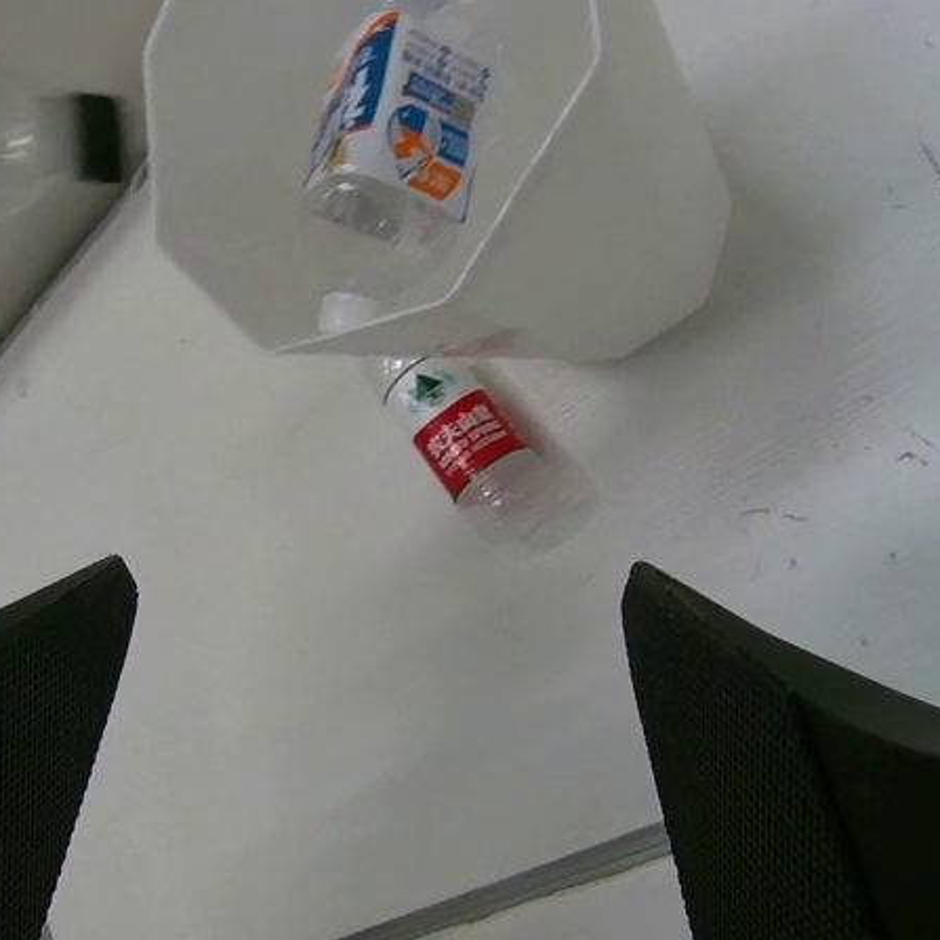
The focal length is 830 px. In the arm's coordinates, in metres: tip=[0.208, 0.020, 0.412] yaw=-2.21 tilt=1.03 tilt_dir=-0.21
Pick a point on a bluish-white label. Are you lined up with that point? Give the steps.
Bluish-white label: at (400, 112)
Where the gripper would land if lowered vertically: (791, 518)
Error right in the image ≈ -0.100 m
Error up in the image ≈ 0.167 m
Image right, in the arm's axes = (cos(yaw), sin(yaw)) = (cos(-2.21), sin(-2.21)) = (-0.597, -0.803)
Image up, in the arm's axes = (-sin(yaw), cos(yaw)) = (0.803, -0.597)
Move = error right × image right + error up × image up = -0.100 × (-0.597, -0.803) + 0.167 × (0.803, -0.597) = (0.194, -0.019) m
Target = tip + move = (0.208, 0.020) + (0.194, -0.019) = (0.402, 0.001) m
Distance to move = √(0.194² + (-0.019)²) = 0.195 m
Lined up (within 0.02 m)? 0.195 ≥ 0.02, so no
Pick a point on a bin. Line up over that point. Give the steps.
Bin: at (642, 238)
Where the gripper would land if lowered vertically: (791, 518)
Error right in the image ≈ -0.035 m
Error up in the image ≈ 0.129 m
Image right, in the arm's axes = (cos(yaw), sin(yaw)) = (cos(-2.21), sin(-2.21)) = (-0.597, -0.803)
Image up, in the arm's axes = (-sin(yaw), cos(yaw)) = (0.803, -0.597)
Move = error right × image right + error up × image up = -0.035 × (-0.597, -0.803) + 0.129 × (0.803, -0.597) = (0.124, -0.049) m
Target = tip + move = (0.208, 0.020) + (0.124, -0.049) = (0.332, -0.029) m
Distance to move = √(0.124² + (-0.049)²) = 0.133 m
Lined up before the move (within 0.02 m)? 0.133 ≥ 0.02, so no
